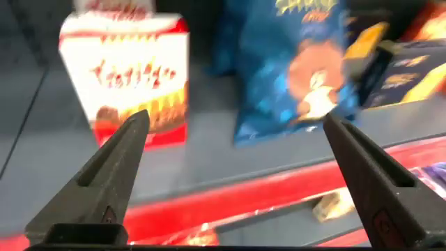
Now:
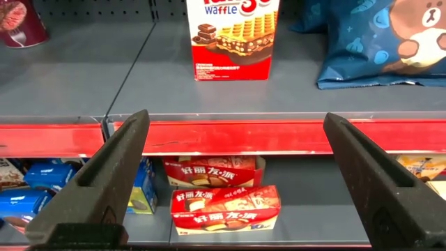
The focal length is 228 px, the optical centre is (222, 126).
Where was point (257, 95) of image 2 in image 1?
[176, 164]
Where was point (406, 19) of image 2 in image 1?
[298, 83]
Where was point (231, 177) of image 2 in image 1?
hidden
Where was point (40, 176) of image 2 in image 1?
out of view
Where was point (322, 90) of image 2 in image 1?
[240, 147]
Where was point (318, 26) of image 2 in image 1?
[230, 70]
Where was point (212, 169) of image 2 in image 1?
hidden
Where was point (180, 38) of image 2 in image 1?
hidden
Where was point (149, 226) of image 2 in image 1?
out of view
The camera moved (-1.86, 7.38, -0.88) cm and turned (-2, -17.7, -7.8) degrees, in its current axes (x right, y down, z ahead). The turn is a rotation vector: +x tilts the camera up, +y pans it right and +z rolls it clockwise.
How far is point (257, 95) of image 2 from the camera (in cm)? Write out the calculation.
Match in image 1: (176, 164)
Lens distortion: small
Corrected for the turn = (176, 164) rotated by (2, 17.7, 7.8) degrees = (243, 154)
Parallax in y = 154 - 95 = 59 px
Pixels from centre = 154 - 126 = 28 px
Depth = (focal length * move down - pixels from centre * move ahead) / parallax = (228 * 7.38 - 28 * (-0.88)) / 59 = (1682.64 - (-24.64)) / 59 = 1707.28 / 59 = 28.9 cm
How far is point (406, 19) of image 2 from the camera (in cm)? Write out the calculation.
Match in image 1: (298, 83)
Lens distortion: small
Corrected for the turn = (298, 83) rotated by (2, 17.7, 7.8) degrees = (397, 84)
Parallax in y = 84 - 19 = 65 px
Pixels from centre = 84 - 126 = -42 px
Depth = (focal length * move down - pixels from centre * move ahead) / parallax = (228 * 7.38 - (-42) * (-0.88)) / 65 = (1682.64 - 36.96) / 65 = 1645.68 / 65 = 25.3 cm
